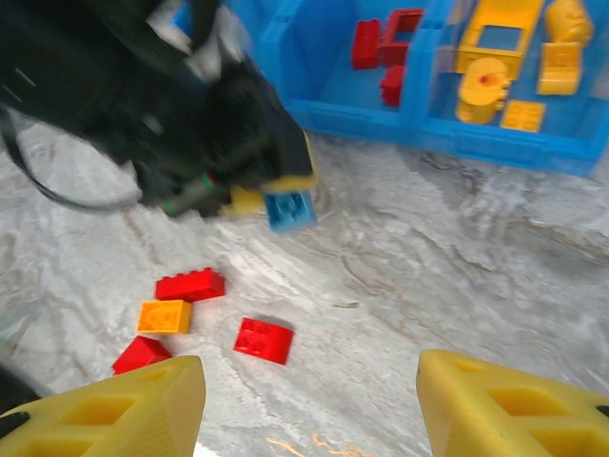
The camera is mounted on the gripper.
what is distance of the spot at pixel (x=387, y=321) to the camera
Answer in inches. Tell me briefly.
Maybe 13.1 in.
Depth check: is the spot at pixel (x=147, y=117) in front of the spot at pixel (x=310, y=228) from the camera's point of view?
Yes.
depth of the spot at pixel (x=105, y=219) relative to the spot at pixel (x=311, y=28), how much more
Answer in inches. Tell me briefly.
2.7 in more distance.
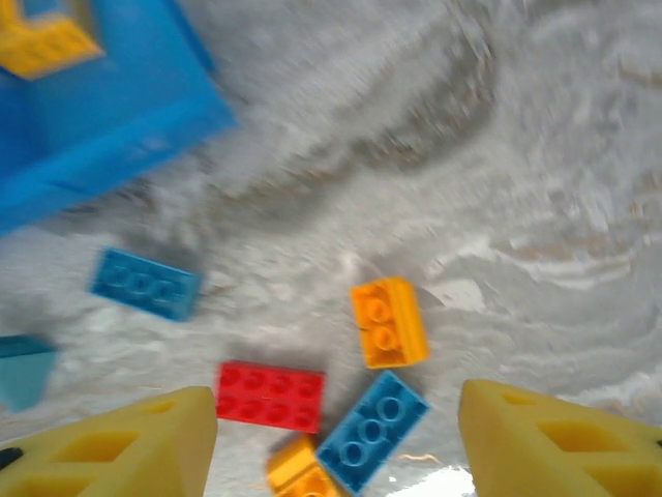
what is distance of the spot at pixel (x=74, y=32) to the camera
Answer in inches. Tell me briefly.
Maybe 11.0 in.
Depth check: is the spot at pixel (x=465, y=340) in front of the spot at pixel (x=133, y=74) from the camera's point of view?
Yes.
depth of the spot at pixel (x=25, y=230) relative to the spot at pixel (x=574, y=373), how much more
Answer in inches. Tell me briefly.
2.1 in more distance.
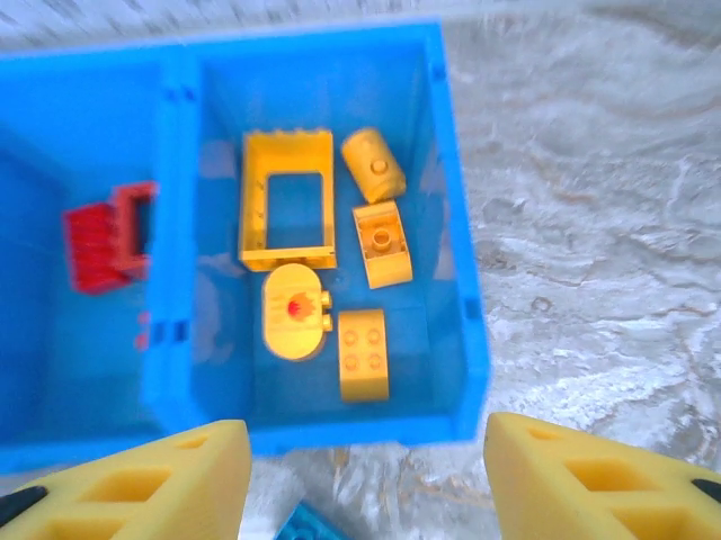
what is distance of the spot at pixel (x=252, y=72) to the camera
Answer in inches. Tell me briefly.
Maybe 10.5 in.
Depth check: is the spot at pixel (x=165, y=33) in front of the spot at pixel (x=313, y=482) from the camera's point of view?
No.
